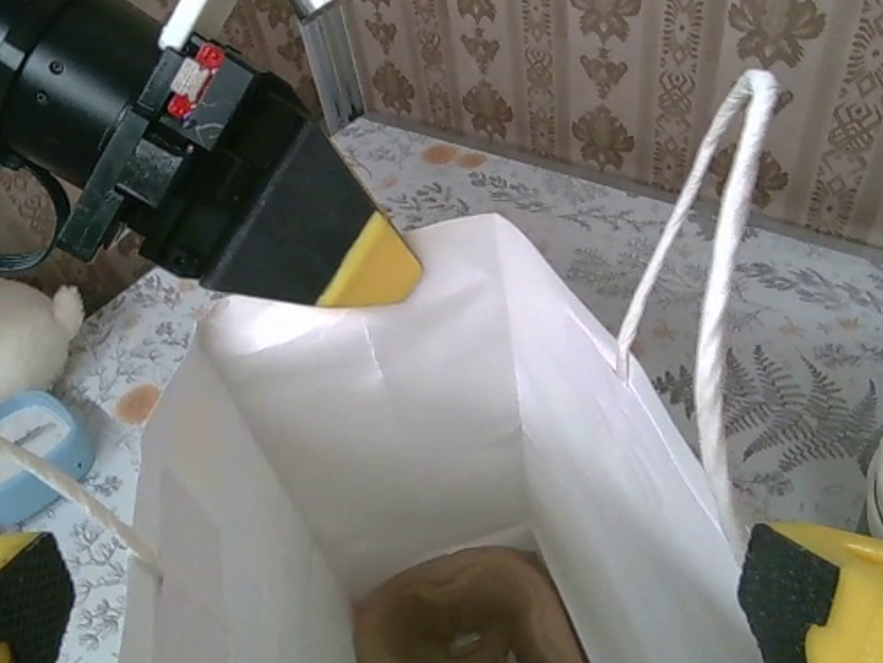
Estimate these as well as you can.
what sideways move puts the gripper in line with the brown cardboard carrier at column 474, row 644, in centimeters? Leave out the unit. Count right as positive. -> +3.9
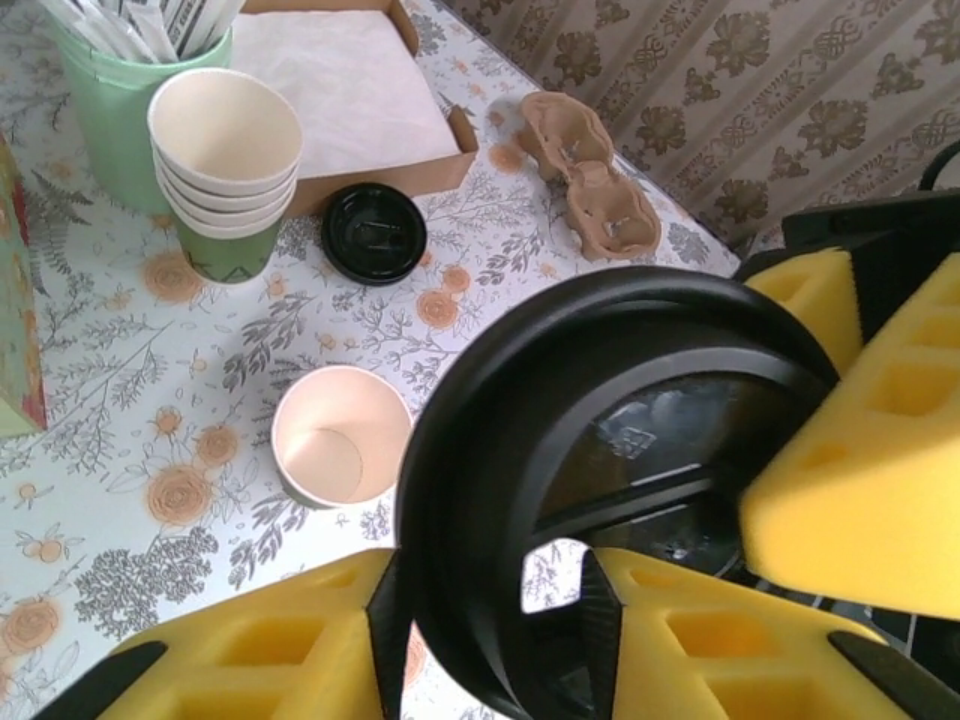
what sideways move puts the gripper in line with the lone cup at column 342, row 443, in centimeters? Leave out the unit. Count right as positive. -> -11.7
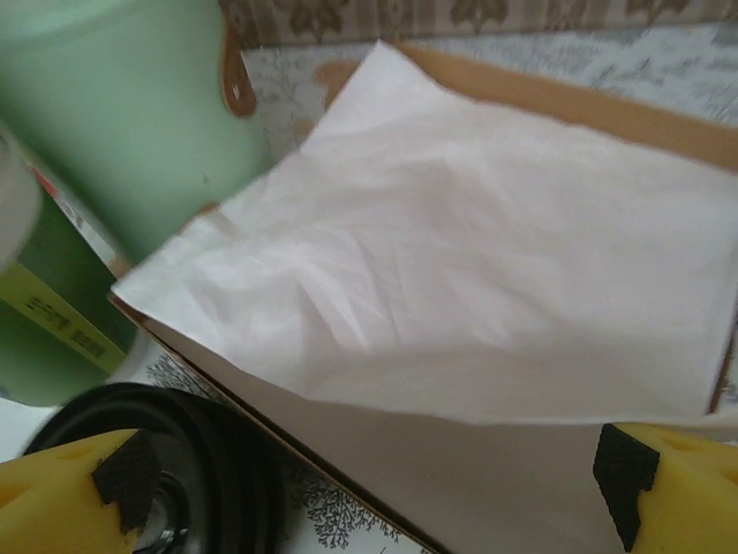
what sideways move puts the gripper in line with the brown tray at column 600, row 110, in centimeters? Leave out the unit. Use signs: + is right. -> +11.4
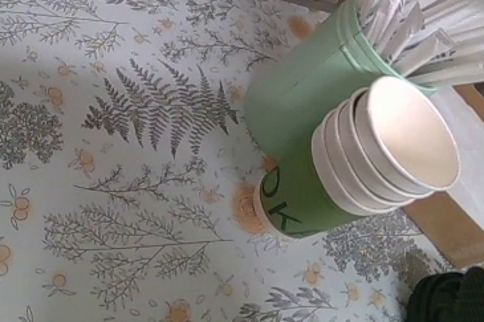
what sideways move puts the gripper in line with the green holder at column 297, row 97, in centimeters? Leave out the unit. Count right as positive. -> +8.6
